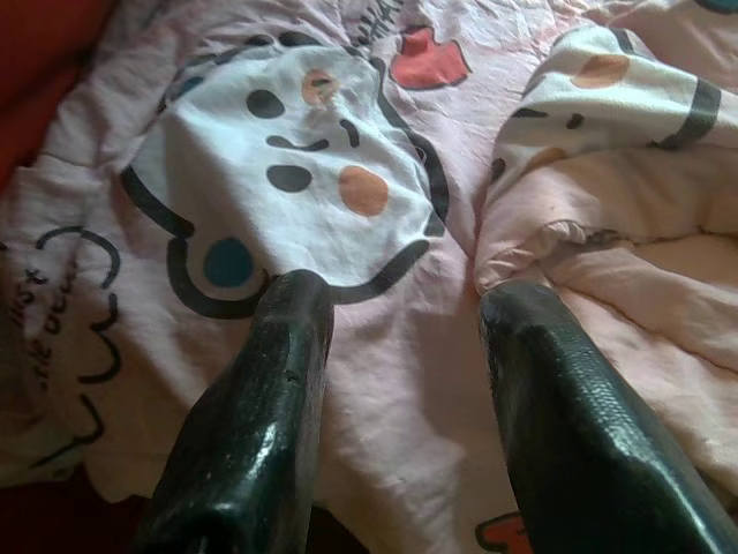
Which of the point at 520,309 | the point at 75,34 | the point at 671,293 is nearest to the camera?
the point at 520,309

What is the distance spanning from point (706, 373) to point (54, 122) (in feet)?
1.24

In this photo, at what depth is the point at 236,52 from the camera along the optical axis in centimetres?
29.0

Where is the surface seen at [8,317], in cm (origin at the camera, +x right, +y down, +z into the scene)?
(-20.6, 2.3, 26.1)

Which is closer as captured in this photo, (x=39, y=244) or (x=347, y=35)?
(x=39, y=244)

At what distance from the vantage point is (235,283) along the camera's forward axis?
0.728ft

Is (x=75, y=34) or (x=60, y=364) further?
(x=75, y=34)

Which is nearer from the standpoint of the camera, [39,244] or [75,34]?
[39,244]

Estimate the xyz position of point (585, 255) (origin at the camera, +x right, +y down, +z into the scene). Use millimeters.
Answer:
(101, -10, 219)

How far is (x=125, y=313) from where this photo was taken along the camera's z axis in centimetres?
22.8

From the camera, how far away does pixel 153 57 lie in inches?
12.69

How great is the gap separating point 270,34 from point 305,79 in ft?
0.16

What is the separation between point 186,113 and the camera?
245 millimetres

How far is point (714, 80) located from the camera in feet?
0.83

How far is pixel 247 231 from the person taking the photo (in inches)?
8.67

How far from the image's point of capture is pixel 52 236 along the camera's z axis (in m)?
0.26

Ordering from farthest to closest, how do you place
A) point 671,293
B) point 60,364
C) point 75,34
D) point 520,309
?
point 75,34 > point 60,364 > point 671,293 > point 520,309

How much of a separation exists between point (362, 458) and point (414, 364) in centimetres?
4.8

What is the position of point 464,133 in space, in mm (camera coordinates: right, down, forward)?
(57, -89, 288)

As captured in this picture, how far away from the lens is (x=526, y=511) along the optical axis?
74mm

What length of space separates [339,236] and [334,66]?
13.2 centimetres

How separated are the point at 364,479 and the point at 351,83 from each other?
0.23 meters

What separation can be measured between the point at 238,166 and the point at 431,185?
0.10 m
